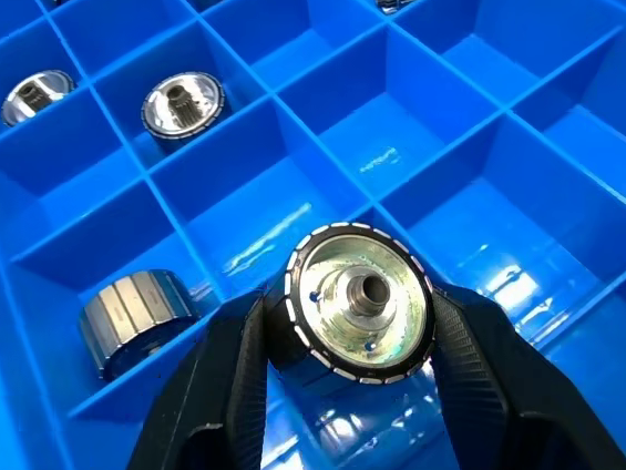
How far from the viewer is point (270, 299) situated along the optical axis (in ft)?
0.332

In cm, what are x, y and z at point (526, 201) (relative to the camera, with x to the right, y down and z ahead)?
(7.5, -1.2, 15.5)

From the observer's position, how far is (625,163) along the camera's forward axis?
0.540ft

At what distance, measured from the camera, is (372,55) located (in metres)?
0.176

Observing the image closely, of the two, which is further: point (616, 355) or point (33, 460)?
point (616, 355)

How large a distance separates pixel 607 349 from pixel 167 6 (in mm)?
226

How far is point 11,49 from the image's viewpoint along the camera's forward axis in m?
0.188

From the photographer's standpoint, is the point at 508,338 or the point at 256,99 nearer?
the point at 508,338

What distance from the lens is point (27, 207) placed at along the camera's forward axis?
0.573ft

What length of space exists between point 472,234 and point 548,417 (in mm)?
102

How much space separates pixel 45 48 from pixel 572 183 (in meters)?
0.220

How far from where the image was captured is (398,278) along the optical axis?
10.2 cm

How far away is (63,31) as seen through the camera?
0.646ft

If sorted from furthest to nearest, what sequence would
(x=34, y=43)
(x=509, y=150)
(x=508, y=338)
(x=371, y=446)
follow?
(x=34, y=43) → (x=509, y=150) → (x=371, y=446) → (x=508, y=338)

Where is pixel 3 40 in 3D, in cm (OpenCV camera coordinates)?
(-13.4, -8.4, 18.6)

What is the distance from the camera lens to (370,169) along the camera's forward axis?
0.181m

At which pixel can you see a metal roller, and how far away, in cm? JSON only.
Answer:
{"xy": [357, 304], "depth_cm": 9.5}

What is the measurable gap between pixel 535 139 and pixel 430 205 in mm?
40
